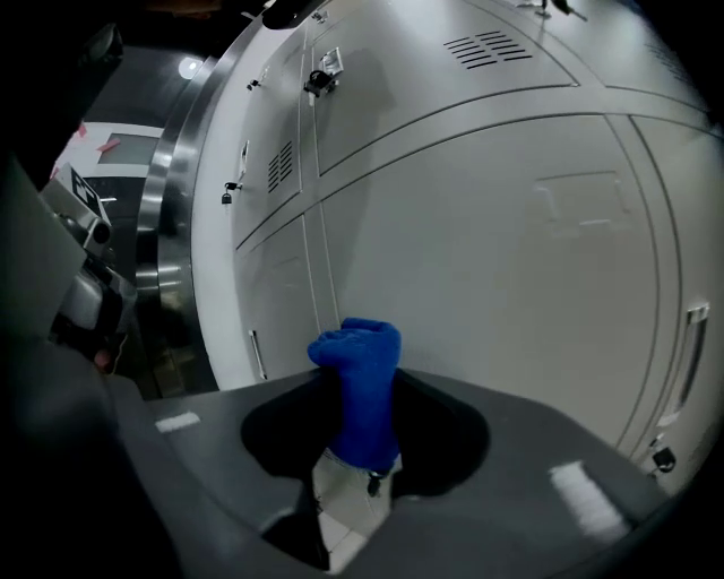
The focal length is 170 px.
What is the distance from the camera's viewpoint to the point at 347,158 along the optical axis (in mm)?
142

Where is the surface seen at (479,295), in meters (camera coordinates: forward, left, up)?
(0.097, -0.074, -0.006)

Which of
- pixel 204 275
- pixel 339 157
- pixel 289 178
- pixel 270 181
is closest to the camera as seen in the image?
pixel 339 157

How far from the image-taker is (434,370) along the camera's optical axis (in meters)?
0.12

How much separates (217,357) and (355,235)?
0.43 meters

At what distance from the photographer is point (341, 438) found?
0.285 feet

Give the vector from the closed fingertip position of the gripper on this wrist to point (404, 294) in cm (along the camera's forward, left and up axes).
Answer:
(2.0, -3.8, 4.7)

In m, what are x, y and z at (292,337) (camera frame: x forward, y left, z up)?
(0.219, 0.097, -0.069)

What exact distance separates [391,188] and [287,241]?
0.478ft

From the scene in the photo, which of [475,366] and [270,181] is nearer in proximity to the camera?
[475,366]

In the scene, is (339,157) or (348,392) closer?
(348,392)

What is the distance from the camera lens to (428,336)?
11.9 centimetres

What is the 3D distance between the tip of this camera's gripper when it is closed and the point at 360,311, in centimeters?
5.4

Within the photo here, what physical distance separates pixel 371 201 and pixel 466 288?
0.10m

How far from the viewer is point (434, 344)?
0.381 ft

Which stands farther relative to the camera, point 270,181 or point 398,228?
point 270,181

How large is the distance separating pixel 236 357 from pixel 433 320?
1.474 ft

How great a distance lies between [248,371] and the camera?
13.93 inches

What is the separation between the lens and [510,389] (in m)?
0.09

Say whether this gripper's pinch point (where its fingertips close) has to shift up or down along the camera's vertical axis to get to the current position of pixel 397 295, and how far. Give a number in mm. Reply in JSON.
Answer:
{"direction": "up", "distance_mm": 46}

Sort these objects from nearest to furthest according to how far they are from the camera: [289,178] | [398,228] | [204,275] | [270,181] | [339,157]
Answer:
[398,228] → [339,157] → [289,178] → [270,181] → [204,275]

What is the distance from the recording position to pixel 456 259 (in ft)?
0.34

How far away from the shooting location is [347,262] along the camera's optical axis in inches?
6.02

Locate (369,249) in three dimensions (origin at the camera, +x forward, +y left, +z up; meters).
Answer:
(0.139, -0.005, 0.031)

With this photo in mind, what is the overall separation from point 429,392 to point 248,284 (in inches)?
13.65

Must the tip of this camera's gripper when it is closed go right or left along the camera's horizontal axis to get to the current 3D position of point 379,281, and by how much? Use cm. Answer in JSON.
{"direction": "right", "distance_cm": 2.0}

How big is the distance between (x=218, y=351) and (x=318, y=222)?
393 mm
